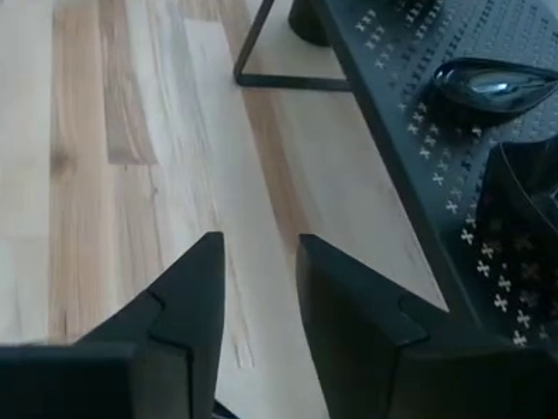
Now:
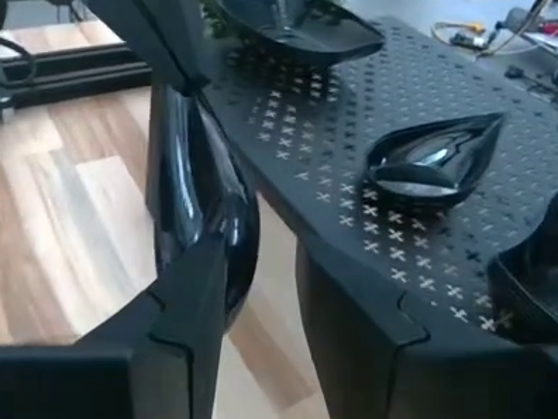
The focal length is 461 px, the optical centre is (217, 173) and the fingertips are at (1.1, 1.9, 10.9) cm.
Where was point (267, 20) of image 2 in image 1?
out of view
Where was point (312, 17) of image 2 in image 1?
out of view
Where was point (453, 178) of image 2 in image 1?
[500, 106]
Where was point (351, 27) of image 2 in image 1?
out of view
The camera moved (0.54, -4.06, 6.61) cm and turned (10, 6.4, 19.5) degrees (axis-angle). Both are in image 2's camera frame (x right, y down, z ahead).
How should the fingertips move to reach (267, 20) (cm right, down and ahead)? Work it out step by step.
In image 1: out of view, so can't triangulate
Estimated depth ≈ 30.3 cm
Right of the camera = (x - centre x) · depth / focal length = (267 - 217) · 30.3 / 461 = 3.3 cm
Down from the camera = (y - centre y) · depth / focal length = (20 - 173) · 30.3 / 461 = -10.1 cm
From the fingertips = (right, down, depth) - fingertips = (3.3, -10.1, 30.3) - (1.1, 1.9, 10.9) = (2.2, -12.0, 19.4) cm
Is that point where the fingertips would close? no
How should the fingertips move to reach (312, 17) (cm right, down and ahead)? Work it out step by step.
In image 1: out of view, so can't triangulate
Estimated depth ≈ 30.5 cm
Right of the camera = (x - centre x) · depth / focal length = (312 - 217) · 30.5 / 461 = 6.3 cm
Down from the camera = (y - centre y) · depth / focal length = (17 - 173) · 30.5 / 461 = -10.3 cm
From the fingertips = (right, down, depth) - fingertips = (6.3, -10.3, 30.5) - (1.1, 1.9, 10.9) = (5.2, -12.2, 19.6) cm
Is that point where the fingertips would close? no
